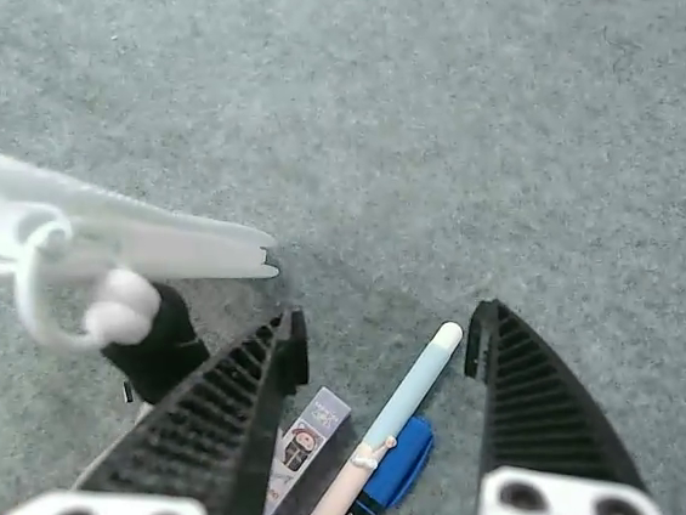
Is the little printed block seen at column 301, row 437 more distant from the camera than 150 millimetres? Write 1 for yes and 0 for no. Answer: 1
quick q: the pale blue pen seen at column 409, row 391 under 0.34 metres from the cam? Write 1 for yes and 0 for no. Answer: 1
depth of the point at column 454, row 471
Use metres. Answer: 0.241 metres
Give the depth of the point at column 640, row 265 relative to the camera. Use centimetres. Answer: 27.9 centimetres
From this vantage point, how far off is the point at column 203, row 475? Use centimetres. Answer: 8.5 centimetres
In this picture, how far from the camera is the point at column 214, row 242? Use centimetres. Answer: 22.2 centimetres
